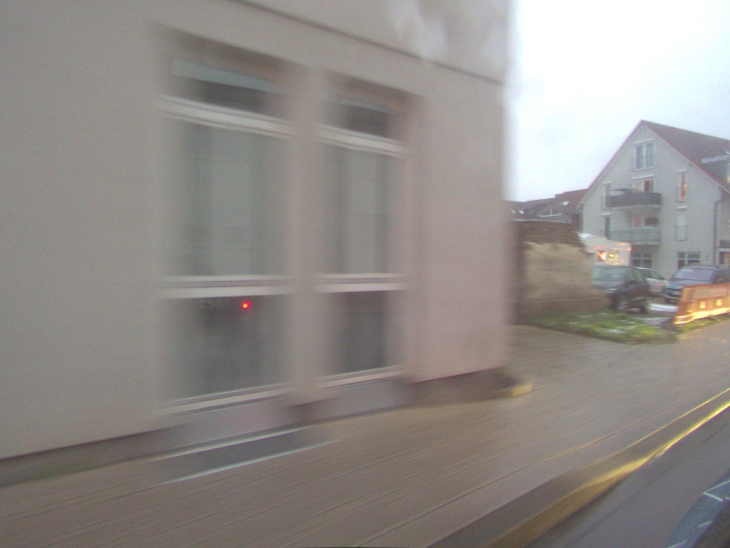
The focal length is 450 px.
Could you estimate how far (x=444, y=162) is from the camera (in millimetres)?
4496

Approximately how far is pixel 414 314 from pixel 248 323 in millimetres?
1590

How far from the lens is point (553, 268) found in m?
11.1

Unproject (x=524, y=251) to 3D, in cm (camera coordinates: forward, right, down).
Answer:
(1083, 377, -50)

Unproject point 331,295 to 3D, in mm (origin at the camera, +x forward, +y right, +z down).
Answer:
(4138, -315, 186)

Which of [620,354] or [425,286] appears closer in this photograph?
[425,286]

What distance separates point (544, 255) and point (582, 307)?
5.93 ft

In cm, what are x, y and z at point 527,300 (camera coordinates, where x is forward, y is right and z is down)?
(1077, 381, 61)

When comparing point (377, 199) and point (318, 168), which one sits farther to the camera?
point (377, 199)

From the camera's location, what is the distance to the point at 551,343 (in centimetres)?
851

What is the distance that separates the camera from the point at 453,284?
4636 mm

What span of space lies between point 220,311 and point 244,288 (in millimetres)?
322

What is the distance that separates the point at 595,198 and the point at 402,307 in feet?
139

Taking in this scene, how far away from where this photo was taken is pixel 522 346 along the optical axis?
8.09m

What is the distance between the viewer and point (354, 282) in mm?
4201

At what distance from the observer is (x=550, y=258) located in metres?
11.1

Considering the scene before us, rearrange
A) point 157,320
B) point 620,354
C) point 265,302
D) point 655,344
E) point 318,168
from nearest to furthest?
1. point 157,320
2. point 318,168
3. point 265,302
4. point 620,354
5. point 655,344

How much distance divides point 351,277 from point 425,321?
2.78 ft

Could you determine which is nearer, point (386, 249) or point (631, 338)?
point (386, 249)

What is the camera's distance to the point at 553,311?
1102 cm

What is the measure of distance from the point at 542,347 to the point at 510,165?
414 centimetres

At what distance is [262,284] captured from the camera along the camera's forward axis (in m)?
3.72

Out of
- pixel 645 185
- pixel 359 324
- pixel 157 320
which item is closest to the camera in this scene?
pixel 157 320
